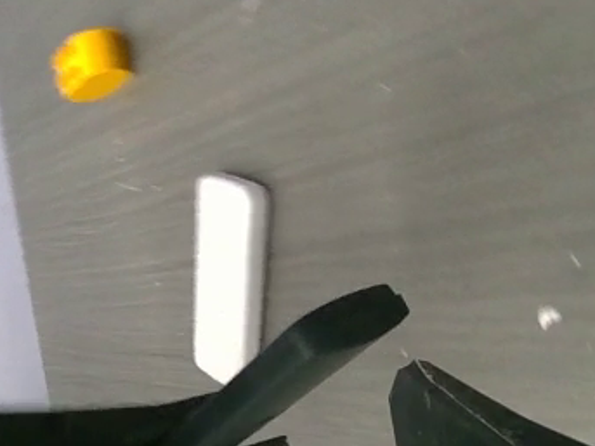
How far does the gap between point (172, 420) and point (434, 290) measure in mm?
164

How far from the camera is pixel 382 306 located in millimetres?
195

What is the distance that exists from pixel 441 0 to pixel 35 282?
0.543 metres

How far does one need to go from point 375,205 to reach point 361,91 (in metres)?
0.057

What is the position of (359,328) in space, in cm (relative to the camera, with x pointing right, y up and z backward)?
(1.5, -2.7, -19.0)

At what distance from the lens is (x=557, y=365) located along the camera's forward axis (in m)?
0.324

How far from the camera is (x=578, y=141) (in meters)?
0.308

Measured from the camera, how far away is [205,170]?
1.626 ft

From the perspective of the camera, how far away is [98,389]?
66.9 centimetres

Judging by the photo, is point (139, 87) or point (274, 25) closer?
point (274, 25)

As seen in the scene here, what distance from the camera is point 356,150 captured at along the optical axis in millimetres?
396

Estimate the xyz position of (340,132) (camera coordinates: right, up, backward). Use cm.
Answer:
(2.1, 4.6, -40.1)

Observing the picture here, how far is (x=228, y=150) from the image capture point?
1.562 feet

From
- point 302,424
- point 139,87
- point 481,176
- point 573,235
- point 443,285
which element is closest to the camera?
point 573,235

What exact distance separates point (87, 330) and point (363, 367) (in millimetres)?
343

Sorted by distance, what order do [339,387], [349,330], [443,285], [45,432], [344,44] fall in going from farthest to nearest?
[339,387], [344,44], [443,285], [45,432], [349,330]

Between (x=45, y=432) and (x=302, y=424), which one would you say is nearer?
(x=45, y=432)

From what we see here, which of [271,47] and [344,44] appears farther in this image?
[271,47]

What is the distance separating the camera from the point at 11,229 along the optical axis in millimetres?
838

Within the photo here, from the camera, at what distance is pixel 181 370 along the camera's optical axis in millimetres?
550

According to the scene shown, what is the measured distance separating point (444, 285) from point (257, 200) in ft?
0.424

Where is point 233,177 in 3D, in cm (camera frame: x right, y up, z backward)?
(-4.0, 2.7, -45.8)

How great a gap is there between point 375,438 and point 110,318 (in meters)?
0.303
